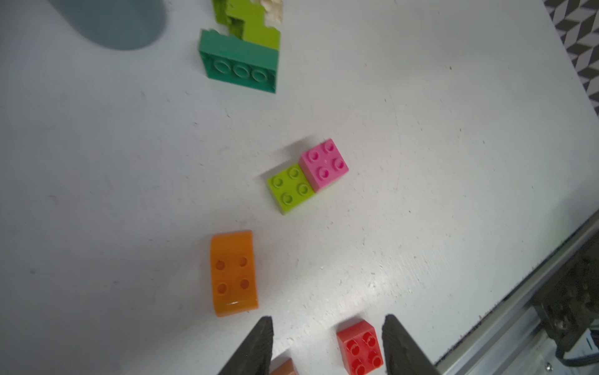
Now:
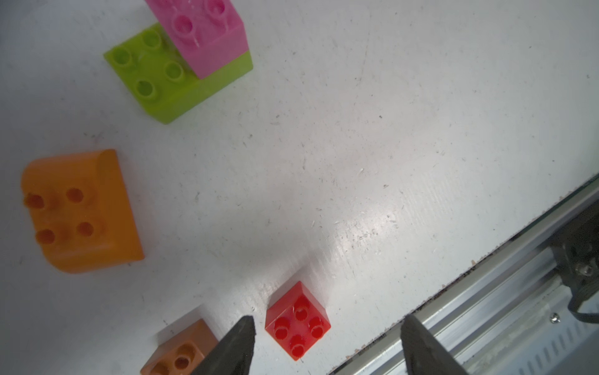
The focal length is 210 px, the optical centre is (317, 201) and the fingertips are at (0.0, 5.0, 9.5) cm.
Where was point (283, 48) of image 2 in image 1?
[352, 171]
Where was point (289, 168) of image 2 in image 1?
[355, 244]
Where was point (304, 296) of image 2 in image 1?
[369, 332]
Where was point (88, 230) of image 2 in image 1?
[245, 285]
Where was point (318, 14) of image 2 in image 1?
[372, 152]
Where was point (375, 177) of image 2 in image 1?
[408, 251]
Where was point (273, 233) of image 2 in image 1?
[343, 290]
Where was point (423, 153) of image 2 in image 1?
[437, 235]
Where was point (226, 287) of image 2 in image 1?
[310, 332]
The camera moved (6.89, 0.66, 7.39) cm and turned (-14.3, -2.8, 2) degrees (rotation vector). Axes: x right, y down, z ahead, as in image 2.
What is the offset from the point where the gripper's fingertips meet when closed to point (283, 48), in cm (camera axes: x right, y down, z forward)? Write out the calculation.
Match in image 1: (352, 171)
Lens distortion: small
With the camera's turn undone = (352, 171) rotated by (14.3, 2.8, -2) degrees = (363, 112)
Parallax in x = 363 - 283 = 80 px
Pixels from centre = 363 - 317 = 46 px
Depth = (focal length * move right - pixels from centre * move ahead) / parallax = (210 * 6.89 - 46 * 7.39) / 80 = (1446.9 - 339.94) / 80 = 1106.96 / 80 = 13.8 cm
Right of the camera ~ -2.3 cm
Down from the camera ~ -9.5 cm
Offset = (right, down, depth) - fingertips = (-2.3, -9.5, 13.8) - (0.0, 5.0, 9.5) = (-2.3, -14.5, 4.3) cm
Between the fingers? no
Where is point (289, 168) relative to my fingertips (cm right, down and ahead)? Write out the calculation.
Match in image 1: (355, 244)
Lens distortion: small
With the camera's turn undone = (355, 244) rotated by (14.3, 2.8, -2) degrees = (365, 190)
Parallax in x = 365 - 289 = 76 px
Pixels from centre = 365 - 317 = 48 px
Depth = (focal length * move right - pixels from centre * move ahead) / parallax = (210 * 6.89 - 48 * 7.39) / 76 = (1446.9 - 354.72) / 76 = 1092.18 / 76 = 14.4 cm
Right of the camera ~ -1.9 cm
Down from the camera ~ -2.1 cm
Offset = (right, down, depth) - fingertips = (-1.9, -2.1, 14.4) - (0.0, 5.0, 9.5) = (-1.9, -7.1, 4.9) cm
Between the fingers? no
